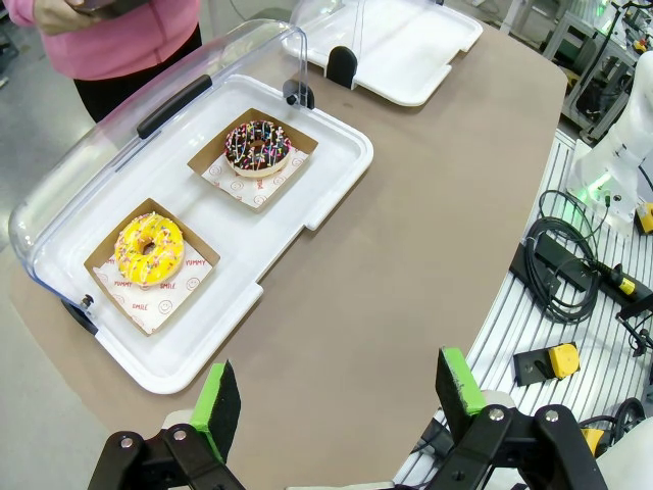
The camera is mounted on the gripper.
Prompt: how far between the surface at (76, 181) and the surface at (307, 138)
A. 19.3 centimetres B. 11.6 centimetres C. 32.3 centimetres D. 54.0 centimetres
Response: C

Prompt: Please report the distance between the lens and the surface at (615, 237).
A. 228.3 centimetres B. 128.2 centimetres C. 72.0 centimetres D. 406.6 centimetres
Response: C

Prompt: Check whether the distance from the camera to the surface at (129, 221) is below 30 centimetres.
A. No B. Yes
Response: A

